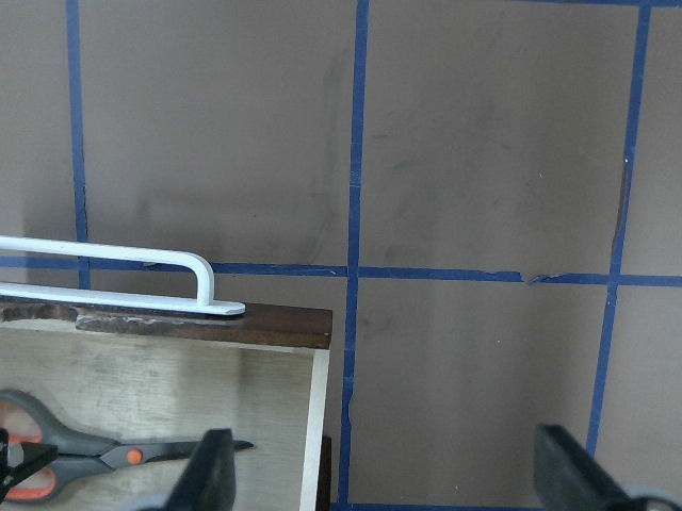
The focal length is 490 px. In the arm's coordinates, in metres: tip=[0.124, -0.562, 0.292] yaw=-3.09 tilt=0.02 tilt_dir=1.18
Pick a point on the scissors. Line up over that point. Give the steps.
Scissors: at (86, 455)
Going straight down, the gripper lands at: (360, 282)
Error right in the picture ≈ -0.190 m
Error up in the picture ≈ -0.093 m
Picture right, in the arm's axes = (cos(yaw), sin(yaw)) = (cos(-3.09), sin(-3.09)) = (-0.999, -0.052)
Picture up, in the arm's axes = (-sin(yaw), cos(yaw)) = (0.052, -0.999)
Move = error right × picture right + error up × picture up = -0.190 × (-0.999, -0.052) + (-0.093) × (0.052, -0.999) = (0.185, 0.103) m
Target = tip + move = (0.124, -0.562) + (0.185, 0.103) = (0.309, -0.459) m
Distance to move = √(0.185² + 0.103²) = 0.212 m
Lined up before the move (within 0.02 m)? 0.212 ≥ 0.02, so no
